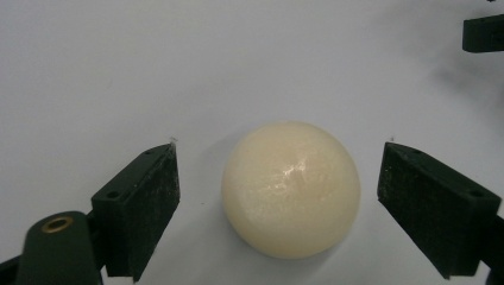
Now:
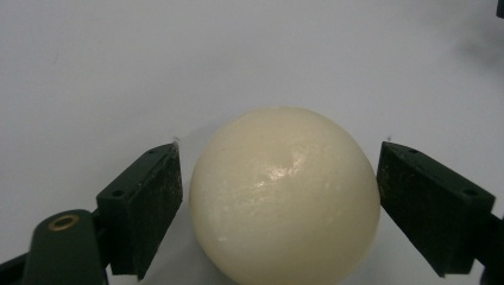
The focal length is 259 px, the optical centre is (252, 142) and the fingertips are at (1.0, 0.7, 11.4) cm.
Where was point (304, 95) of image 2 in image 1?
[306, 113]
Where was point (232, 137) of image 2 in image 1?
[252, 142]
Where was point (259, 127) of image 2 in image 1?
[272, 135]
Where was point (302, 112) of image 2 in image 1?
[304, 125]
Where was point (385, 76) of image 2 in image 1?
[374, 97]
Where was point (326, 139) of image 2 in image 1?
[322, 145]
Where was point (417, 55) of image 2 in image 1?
[401, 80]
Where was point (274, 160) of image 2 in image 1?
[284, 159]
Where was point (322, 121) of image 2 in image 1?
[319, 132]
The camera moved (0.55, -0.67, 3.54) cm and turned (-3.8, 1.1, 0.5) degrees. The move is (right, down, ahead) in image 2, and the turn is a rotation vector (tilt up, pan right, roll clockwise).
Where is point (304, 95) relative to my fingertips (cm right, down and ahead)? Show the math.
Match in image 1: (306, 113)
Lens distortion: small
Corrected for the turn = (306, 113) rotated by (3.8, -1.1, -0.5) degrees = (301, 95)
Disparity in x = 301 - 304 = -3 px, too small to triangulate
Depth by eye ≈ 14.7 cm
Right of the camera = (x - centre x) * depth / focal length = (304 - 252) * 14.7 / 259 = 3.0 cm
Down from the camera = (y - centre y) * depth / focal length = (95 - 142) * 14.7 / 259 = -2.7 cm
Offset = (right, down, depth) - fingertips = (3.0, -2.7, 14.7) - (1.0, 0.7, 11.4) = (2.0, -3.4, 3.3) cm
Between the fingers? no
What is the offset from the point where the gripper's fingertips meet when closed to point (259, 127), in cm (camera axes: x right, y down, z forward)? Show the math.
Match in image 1: (272, 135)
Lens distortion: small
Corrected for the turn = (272, 135) rotated by (3.8, -1.1, -0.5) degrees = (267, 118)
Disparity in y = 118 - 127 = -9 px, too small to triangulate
Depth by eye ≈ 9.5 cm
Right of the camera = (x - centre x) * depth / focal length = (259 - 252) * 9.5 / 259 = 0.3 cm
Down from the camera = (y - centre y) * depth / focal length = (127 - 142) * 9.5 / 259 = -0.6 cm
Offset = (right, down, depth) - fingertips = (0.3, -0.6, 9.5) - (1.0, 0.7, 11.4) = (-0.7, -1.3, -1.9) cm
Between the fingers? no
